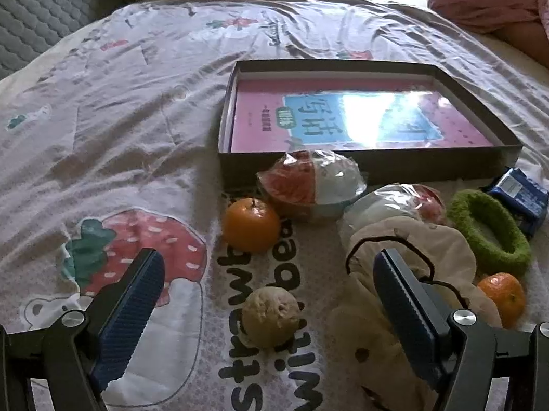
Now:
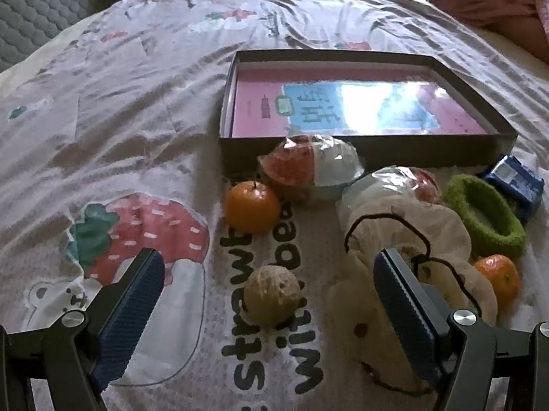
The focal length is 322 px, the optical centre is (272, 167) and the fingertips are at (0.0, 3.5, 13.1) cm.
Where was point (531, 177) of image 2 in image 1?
[536, 190]
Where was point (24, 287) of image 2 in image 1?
[20, 303]
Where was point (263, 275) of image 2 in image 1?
[262, 297]
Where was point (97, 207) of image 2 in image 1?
[94, 223]
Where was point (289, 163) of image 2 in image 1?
[289, 180]
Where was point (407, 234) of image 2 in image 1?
[410, 256]
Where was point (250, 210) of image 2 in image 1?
[249, 228]
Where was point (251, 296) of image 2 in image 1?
[249, 318]
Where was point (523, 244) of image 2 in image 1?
[528, 260]
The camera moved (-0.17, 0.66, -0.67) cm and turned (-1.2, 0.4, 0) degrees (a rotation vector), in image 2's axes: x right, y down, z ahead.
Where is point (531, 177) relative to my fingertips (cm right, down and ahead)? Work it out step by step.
In image 1: (536, 190)
Lens distortion: too large to triangulate
Estimated depth ≈ 22.1 cm
Right of the camera ≈ 23.5 cm
Down from the camera ≈ 1.0 cm
Offset = (right, down, depth) - fingertips = (23.5, 1.0, 22.1) - (0.0, 3.5, 13.1) = (23.5, -2.5, 9.0) cm
Between the fingers? no
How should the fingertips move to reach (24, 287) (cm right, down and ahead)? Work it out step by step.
In image 1: (20, 303)
Lens distortion: too large to triangulate
Estimated depth ≈ 16.8 cm
Right of the camera ≈ -17.8 cm
Down from the camera ≈ 8.7 cm
Offset = (right, down, depth) - fingertips = (-17.8, 8.7, 16.8) - (0.0, 3.5, 13.1) = (-17.8, 5.2, 3.7) cm
Between the fingers? no
